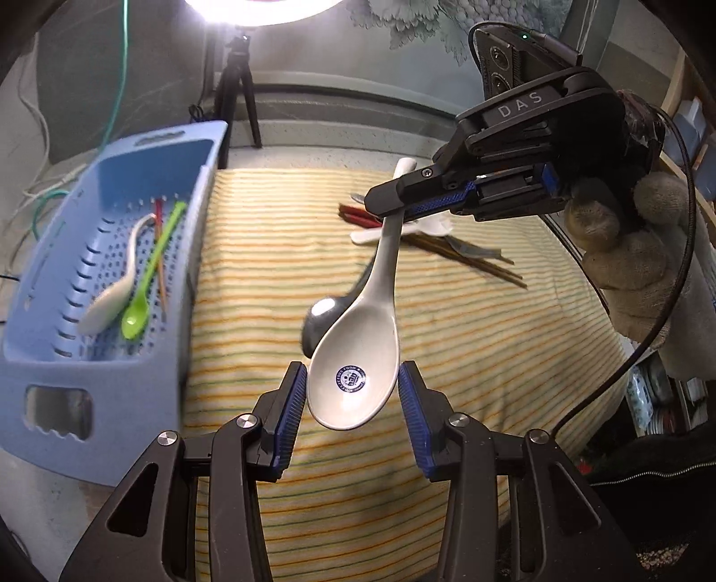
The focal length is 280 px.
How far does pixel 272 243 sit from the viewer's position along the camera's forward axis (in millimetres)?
243

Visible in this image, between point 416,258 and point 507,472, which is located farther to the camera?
point 416,258

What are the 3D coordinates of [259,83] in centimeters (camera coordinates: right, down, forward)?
(-16.8, -38.5, 36.3)

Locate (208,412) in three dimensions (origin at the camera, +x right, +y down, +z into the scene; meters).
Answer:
(-0.094, 0.074, 0.150)

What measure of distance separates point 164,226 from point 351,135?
364 millimetres

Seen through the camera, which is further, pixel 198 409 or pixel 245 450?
pixel 198 409

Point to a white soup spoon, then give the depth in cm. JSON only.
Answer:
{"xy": [358, 358], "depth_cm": 13.0}

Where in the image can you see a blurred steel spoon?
(322, 323)

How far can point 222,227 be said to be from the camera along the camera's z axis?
0.786 ft

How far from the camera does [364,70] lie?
39.4 centimetres

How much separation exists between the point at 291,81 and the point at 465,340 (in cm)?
50.6

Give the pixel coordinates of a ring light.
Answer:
(264, 4)

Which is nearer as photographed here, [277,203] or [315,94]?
[277,203]

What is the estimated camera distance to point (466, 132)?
3.28 inches

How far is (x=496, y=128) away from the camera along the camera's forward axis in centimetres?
7.5

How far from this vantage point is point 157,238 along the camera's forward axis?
0.789 feet

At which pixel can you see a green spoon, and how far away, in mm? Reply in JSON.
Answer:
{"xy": [136, 315], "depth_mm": 187}

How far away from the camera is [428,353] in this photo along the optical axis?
214mm

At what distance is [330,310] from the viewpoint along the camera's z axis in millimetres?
214

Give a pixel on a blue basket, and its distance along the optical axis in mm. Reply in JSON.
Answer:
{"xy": [134, 188], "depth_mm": 248}

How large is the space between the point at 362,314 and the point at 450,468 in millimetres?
83

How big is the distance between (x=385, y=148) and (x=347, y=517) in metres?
0.57
